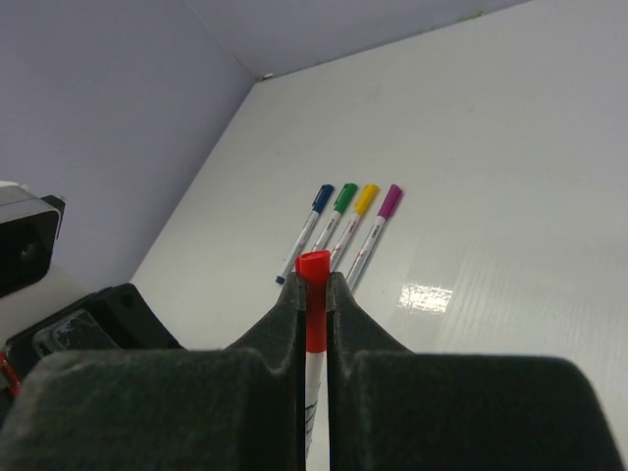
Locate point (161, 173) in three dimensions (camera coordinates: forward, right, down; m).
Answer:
(0.757, -0.314, -0.133)

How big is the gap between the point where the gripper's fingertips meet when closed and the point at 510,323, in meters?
0.204

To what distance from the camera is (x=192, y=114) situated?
789 millimetres

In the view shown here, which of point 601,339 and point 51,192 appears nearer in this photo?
point 601,339

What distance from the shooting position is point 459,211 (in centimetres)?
36.5

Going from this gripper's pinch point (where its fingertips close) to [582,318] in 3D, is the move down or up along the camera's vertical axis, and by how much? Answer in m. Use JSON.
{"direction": "down", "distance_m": 0.038}

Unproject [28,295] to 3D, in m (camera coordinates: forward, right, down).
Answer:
(0.160, -0.122, 0.023)

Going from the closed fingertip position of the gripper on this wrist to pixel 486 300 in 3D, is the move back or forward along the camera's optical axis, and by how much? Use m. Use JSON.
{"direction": "forward", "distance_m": 0.157}

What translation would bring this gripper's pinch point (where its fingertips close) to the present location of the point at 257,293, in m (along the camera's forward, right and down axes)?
(0.323, -0.076, 0.049)

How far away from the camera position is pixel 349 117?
559mm

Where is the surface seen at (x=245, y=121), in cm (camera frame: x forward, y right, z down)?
(77.1, -15.0, -24.0)

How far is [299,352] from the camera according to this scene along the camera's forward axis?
75 mm

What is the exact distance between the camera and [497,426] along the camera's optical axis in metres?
0.031

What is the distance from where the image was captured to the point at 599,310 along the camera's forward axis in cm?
25.8

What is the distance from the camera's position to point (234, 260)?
53.7 centimetres

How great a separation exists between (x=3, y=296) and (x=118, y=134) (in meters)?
0.629

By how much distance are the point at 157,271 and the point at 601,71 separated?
2.148ft

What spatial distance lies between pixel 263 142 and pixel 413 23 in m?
0.307

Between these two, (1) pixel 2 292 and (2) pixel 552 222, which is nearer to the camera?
(1) pixel 2 292

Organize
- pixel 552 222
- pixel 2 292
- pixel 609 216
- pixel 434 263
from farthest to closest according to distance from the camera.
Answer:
pixel 434 263, pixel 552 222, pixel 609 216, pixel 2 292

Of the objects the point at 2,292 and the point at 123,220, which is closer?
the point at 2,292

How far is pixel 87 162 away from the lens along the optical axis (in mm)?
663

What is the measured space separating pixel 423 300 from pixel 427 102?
0.266 meters

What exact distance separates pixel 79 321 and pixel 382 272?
0.272 m

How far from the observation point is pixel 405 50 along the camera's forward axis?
567mm

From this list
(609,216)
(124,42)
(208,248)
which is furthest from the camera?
(124,42)

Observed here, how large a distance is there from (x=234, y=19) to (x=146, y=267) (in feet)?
1.658
